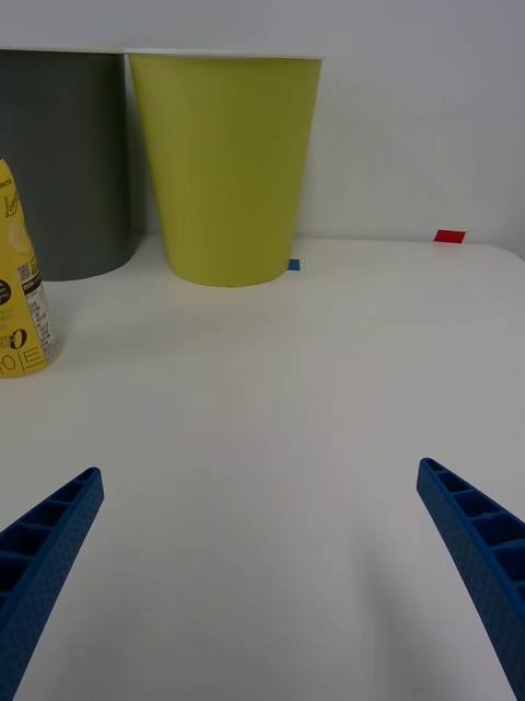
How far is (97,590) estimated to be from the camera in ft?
0.70

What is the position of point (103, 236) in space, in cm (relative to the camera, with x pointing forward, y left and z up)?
(50.0, 18.1, 13.7)

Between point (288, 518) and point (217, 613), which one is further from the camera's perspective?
point (288, 518)

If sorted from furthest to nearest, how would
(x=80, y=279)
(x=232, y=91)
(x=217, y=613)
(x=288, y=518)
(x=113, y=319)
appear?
(x=80, y=279) → (x=113, y=319) → (x=232, y=91) → (x=288, y=518) → (x=217, y=613)

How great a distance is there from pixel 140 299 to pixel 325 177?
0.32 metres

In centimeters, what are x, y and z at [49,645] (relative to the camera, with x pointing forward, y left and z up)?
(19.1, 9.4, -13.2)

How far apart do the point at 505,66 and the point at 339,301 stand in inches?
14.62

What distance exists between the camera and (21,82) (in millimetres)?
379

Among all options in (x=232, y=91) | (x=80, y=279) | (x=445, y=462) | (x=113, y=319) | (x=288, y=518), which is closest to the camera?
(x=288, y=518)

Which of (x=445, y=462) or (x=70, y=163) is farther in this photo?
(x=70, y=163)

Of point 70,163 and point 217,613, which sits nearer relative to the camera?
point 217,613

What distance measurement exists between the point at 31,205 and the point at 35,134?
0.07 metres

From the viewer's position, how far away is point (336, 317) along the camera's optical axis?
1.482 feet

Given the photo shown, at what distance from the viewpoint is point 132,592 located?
21.2 cm

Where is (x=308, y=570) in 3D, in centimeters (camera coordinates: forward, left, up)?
(22.4, -2.7, -11.3)

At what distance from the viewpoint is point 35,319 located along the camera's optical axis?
0.34 metres

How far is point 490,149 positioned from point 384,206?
15.5 cm

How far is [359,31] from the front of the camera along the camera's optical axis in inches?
20.03

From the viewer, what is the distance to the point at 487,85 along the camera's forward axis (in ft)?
1.77

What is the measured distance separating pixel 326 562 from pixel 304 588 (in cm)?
1.9

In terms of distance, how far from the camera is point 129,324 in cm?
42.6

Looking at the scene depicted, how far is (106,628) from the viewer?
198 millimetres

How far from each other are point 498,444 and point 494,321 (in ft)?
0.65
